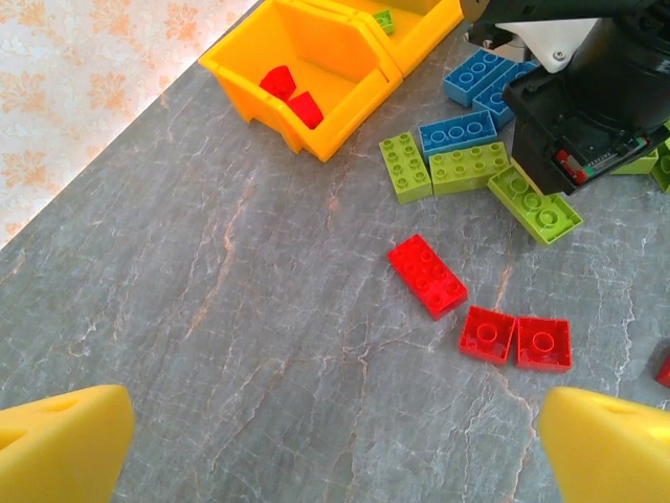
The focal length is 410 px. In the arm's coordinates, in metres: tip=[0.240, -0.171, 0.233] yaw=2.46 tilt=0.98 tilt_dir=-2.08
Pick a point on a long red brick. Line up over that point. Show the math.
Long red brick: pixel (428, 275)
Spot straight below the gripper: (421, 454)
Gap right in the image ≈ 0.020 m
Gap up in the image ≈ 0.123 m
Image right, in the arm's axes = (cos(yaw), sin(yaw)) = (cos(2.46), sin(2.46)) = (-0.777, 0.630)
Image up, in the arm's axes = (-sin(yaw), cos(yaw)) = (-0.630, -0.777)
Move = gap right * image right + gap up * image up = 0.020 * (-0.777, 0.630) + 0.123 * (-0.630, -0.777) = (-0.093, -0.083) m
New position = tip + move = (0.240, -0.171) + (-0.093, -0.083) = (0.147, -0.254) m
Length of the move = sqrt((-0.093)^2 + (-0.083)^2) = 0.125 m
Lined up before moving (within 0.02 m)? 0.125 >= 0.02, so no
